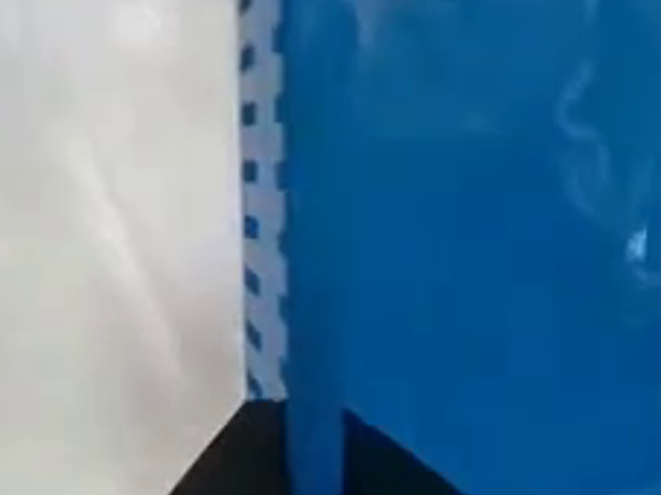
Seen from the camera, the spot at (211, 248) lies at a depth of 252 mm.
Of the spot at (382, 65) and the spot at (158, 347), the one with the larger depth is the spot at (158, 347).
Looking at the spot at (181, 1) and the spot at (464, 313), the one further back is the spot at (181, 1).
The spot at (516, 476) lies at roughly 198 mm from the camera.
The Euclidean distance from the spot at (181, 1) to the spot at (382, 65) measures 99 mm.
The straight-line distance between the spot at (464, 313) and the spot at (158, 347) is 94 mm.
